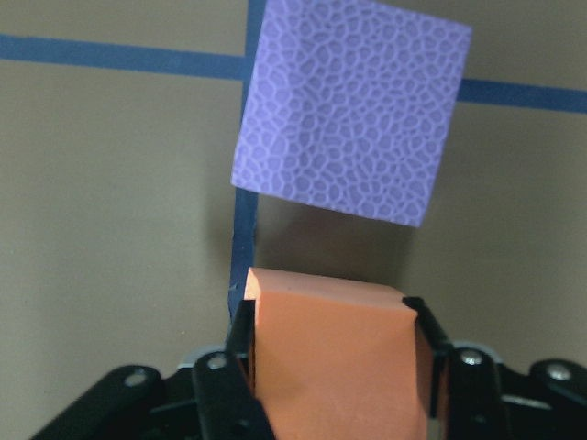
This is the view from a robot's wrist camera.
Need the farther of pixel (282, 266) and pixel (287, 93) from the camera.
Farther: pixel (282, 266)
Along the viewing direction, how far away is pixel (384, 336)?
Estimated at 13.6cm.
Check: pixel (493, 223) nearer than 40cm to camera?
Yes.
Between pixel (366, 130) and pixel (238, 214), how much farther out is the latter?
Around 6.6cm deeper.
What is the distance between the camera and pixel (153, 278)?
Roughly 19.1cm.
